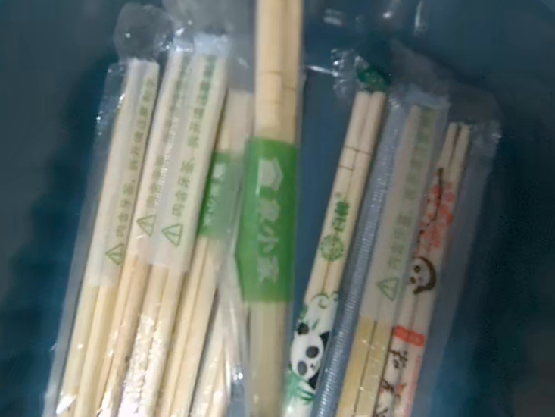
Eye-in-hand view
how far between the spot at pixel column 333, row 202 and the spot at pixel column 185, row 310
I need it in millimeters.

61 mm.

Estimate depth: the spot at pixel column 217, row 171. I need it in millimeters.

171 mm.

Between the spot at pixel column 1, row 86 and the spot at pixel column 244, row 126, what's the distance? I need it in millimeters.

72 mm.

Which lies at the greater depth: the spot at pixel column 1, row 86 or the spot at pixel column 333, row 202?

The spot at pixel column 333, row 202.

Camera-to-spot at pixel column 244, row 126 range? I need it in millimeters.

166 mm.

